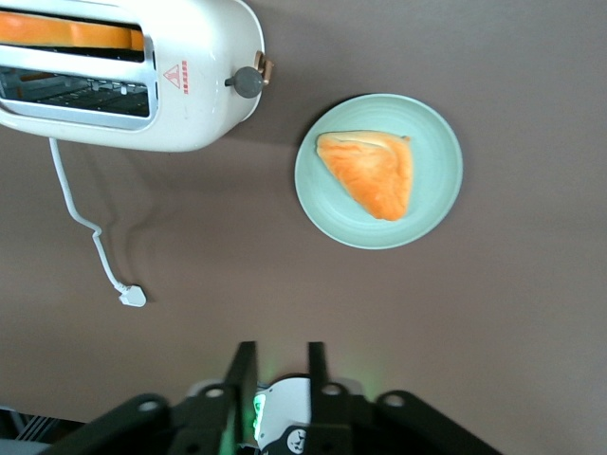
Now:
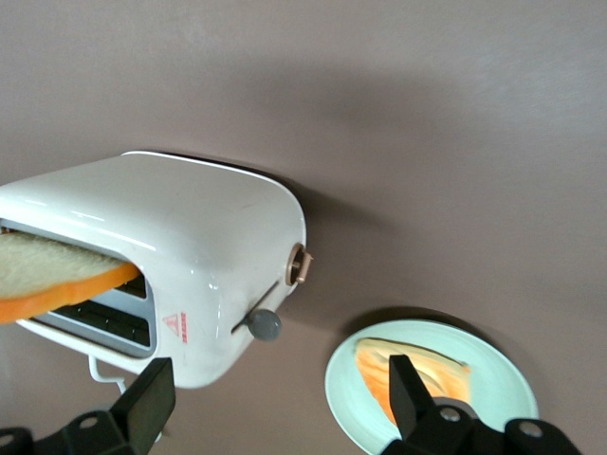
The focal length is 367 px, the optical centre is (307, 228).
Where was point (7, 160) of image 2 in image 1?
out of view
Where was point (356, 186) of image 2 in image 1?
out of view
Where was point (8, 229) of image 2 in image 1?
out of view
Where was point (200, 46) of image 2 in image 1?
out of view
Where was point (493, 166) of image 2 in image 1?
out of view
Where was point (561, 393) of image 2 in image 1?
[478, 145]
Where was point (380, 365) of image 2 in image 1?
[340, 144]
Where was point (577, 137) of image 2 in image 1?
out of view
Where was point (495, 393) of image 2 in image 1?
[431, 158]
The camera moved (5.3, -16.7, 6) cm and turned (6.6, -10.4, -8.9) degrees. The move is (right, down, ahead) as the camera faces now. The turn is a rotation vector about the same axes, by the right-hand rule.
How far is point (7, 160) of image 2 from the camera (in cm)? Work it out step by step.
Match in image 1: out of view, so can't triangulate
Depth ≈ 47.2 cm
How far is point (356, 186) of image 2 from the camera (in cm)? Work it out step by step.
Match in image 1: out of view, so can't triangulate
Depth ≈ 33.5 cm
